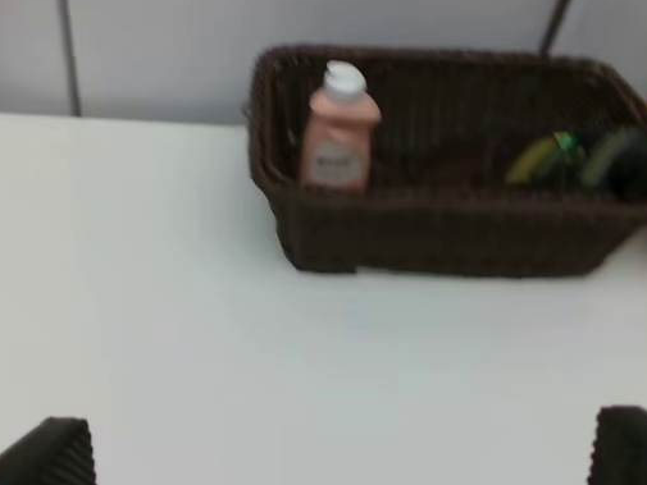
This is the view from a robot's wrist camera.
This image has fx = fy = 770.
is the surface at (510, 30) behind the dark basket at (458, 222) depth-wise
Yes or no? Yes.
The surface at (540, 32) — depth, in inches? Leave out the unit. 26
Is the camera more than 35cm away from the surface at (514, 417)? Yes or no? Yes.
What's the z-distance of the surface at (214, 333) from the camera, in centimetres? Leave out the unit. 52
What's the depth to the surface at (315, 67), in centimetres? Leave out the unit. 62
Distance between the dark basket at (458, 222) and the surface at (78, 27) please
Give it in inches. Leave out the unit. 14
